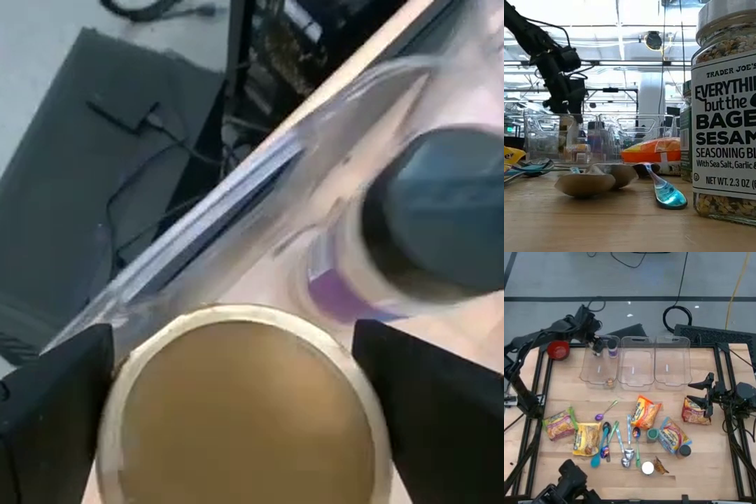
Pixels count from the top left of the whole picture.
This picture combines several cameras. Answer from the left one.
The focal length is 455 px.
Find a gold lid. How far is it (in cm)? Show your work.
Location: (243, 419)
Opposite edges: (107, 403), (378, 403)
Span in the image = 378 − 107 = 271 px
True span ≈ 5.3 cm
Distance = focal length × true span / span in the image = 455 × 5.3 / 271 = 8.9 cm
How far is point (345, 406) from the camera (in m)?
0.087
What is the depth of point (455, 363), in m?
0.079
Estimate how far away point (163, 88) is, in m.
0.670
